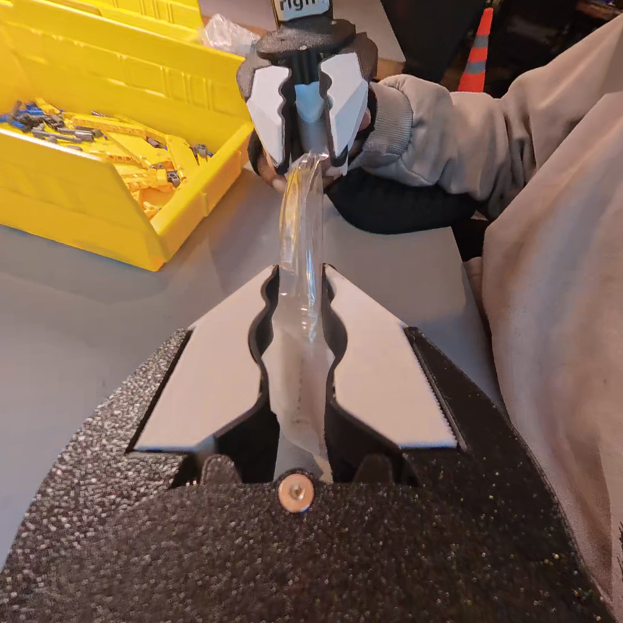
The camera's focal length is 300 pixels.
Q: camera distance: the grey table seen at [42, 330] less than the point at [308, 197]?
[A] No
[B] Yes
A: [A]
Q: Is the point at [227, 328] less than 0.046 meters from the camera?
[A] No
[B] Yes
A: [A]
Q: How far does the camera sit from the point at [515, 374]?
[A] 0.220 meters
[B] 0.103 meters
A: [A]
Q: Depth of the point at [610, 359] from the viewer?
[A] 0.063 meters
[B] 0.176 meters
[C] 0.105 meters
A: [B]
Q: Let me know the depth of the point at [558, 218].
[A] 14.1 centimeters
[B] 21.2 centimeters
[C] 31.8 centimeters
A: [B]
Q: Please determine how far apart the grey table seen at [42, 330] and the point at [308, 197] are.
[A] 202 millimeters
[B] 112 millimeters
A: [A]
